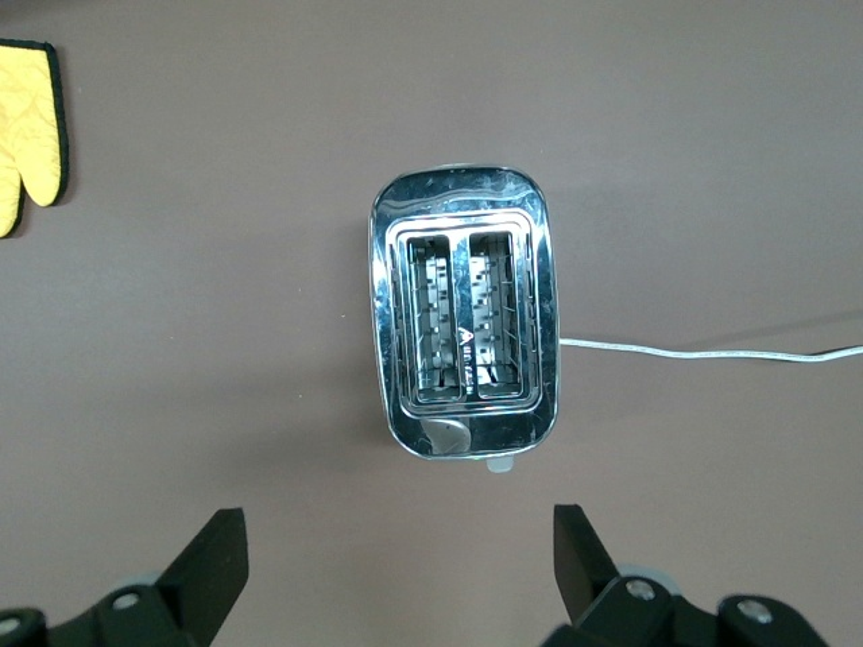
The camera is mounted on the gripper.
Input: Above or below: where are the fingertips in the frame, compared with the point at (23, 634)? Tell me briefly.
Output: The fingertips appear above the point at (23, 634) in the frame.
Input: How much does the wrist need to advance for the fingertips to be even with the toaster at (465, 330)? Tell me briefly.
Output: Something like 282 mm.
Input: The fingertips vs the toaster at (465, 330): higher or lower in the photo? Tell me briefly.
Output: The fingertips are lower in the photo.
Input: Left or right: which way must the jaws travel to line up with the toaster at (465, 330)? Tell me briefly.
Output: Right for the toaster at (465, 330).
